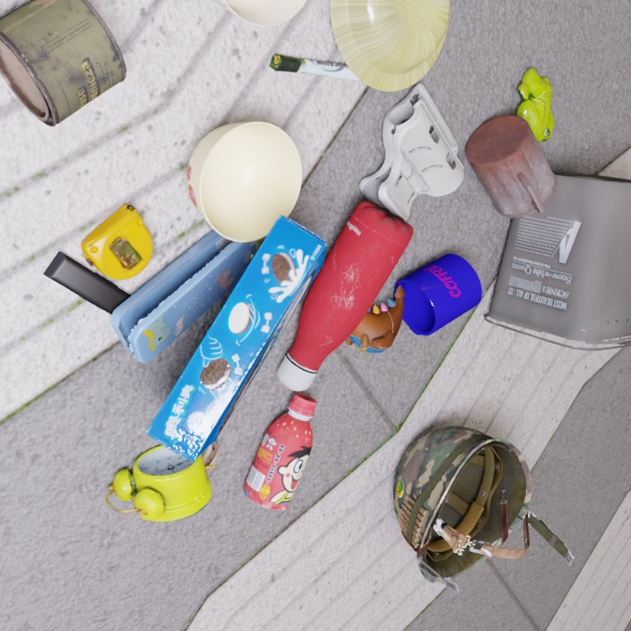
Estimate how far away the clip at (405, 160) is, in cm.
101.4
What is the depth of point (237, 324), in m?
0.836
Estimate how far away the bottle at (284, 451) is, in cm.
103.6
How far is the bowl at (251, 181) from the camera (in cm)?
84.7
